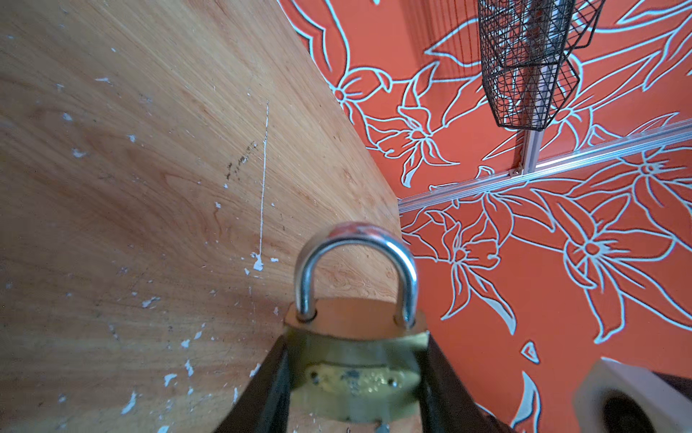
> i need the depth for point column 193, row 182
17.7 centimeters
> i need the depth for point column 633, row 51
45.8 centimeters
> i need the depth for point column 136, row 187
14.4 centimeters
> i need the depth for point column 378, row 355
7.3 centimeters
